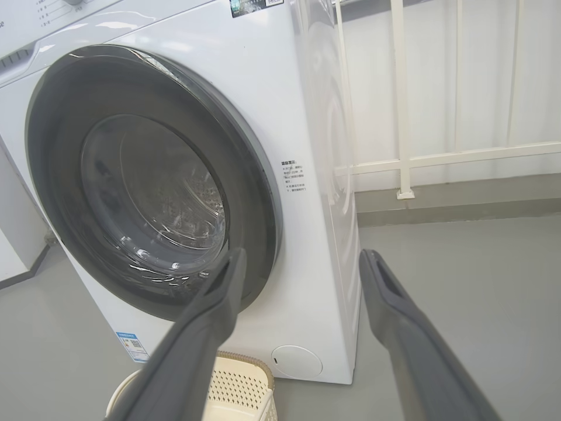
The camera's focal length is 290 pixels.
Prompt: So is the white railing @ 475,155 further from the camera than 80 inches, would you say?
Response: No

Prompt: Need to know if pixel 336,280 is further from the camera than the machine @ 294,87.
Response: Yes

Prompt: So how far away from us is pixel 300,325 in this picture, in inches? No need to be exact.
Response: The camera is 20 inches from pixel 300,325.

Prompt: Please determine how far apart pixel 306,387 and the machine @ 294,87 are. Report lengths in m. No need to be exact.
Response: Best guess: 0.56 meters.

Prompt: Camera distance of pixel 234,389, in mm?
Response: 564 millimeters or so.

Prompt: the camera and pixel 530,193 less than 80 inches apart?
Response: Yes

